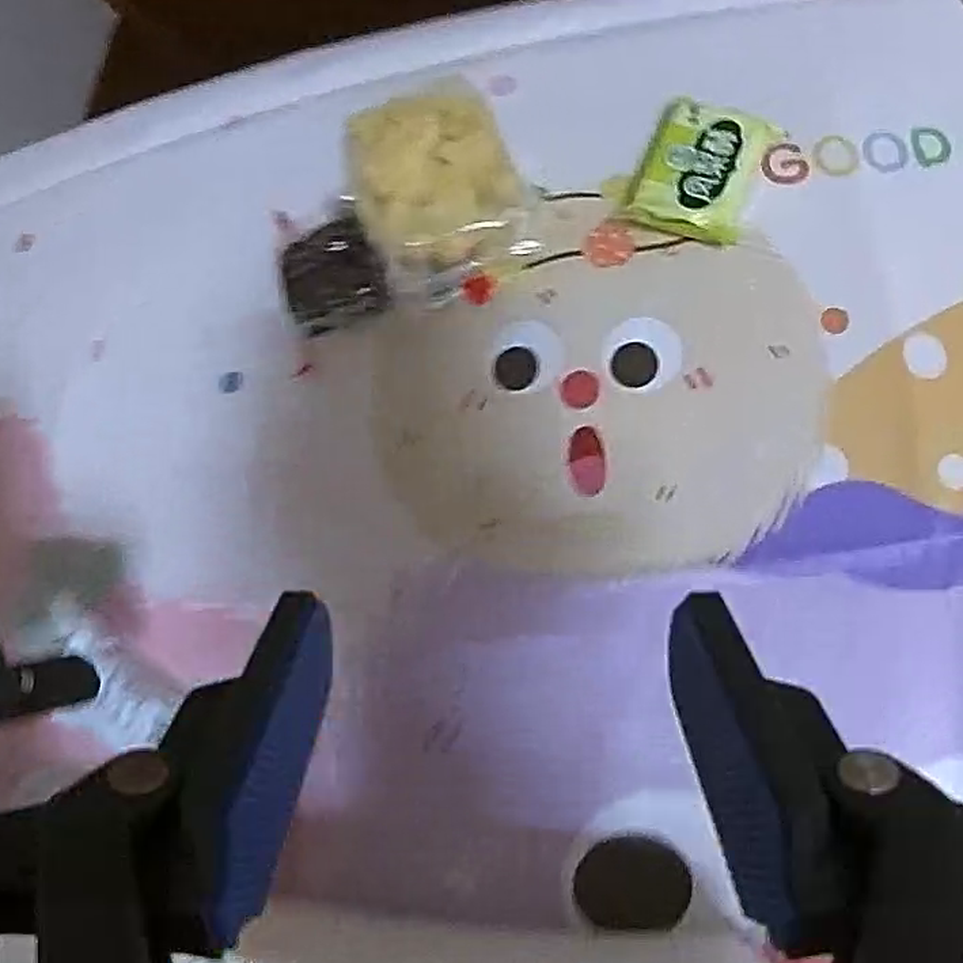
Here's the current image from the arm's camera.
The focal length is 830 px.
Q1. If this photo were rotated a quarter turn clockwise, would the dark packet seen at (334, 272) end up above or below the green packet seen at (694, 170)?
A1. above

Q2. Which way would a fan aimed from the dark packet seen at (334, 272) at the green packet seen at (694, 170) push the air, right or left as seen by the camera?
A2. right

